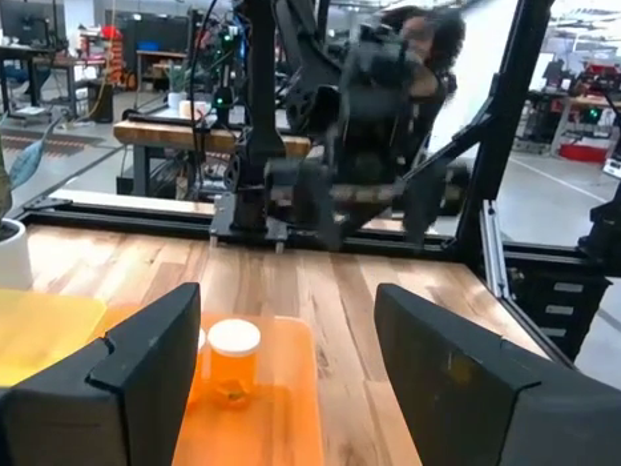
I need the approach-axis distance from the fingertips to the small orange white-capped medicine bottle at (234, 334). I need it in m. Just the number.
0.228
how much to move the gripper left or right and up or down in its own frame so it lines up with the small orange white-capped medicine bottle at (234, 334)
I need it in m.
left: 0.030, then down: 0.161
